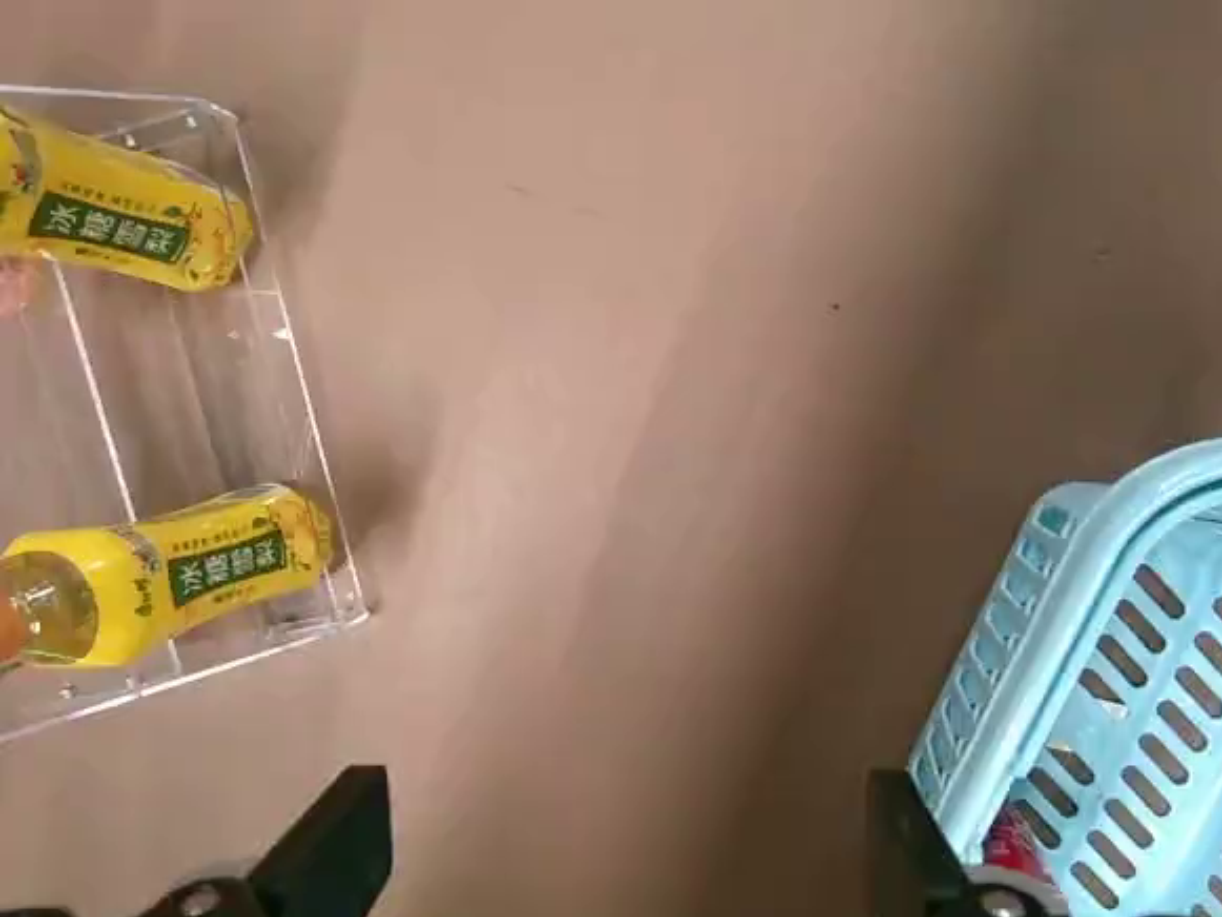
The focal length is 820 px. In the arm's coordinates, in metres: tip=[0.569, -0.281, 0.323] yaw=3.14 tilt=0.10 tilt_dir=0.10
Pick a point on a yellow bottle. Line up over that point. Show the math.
Yellow bottle: at (91, 598)
Where the gripper would land: (725, 528)
Offset right in the image ≈ -0.250 m
Offset up in the image ≈ -0.004 m
Image right, in the arm's axes = (cos(yaw), sin(yaw)) = (cos(3.14), sin(3.14)) = (-1.000, 0.002)
Image up, in the arm's axes = (-sin(yaw), cos(yaw)) = (-0.002, -1.000)
Move = offset right × image right + offset up × image up = -0.250 × (-1.000, 0.002) + (-0.004) × (-0.002, -1.000) = (0.250, 0.004) m
Target = tip + move = (0.569, -0.281) + (0.250, 0.004) = (0.819, -0.277) m
Length of the move = √(0.250² + 0.004²) = 0.250 m
Lined up before moving (within 0.02 m)? 0.250 ≥ 0.02, so no
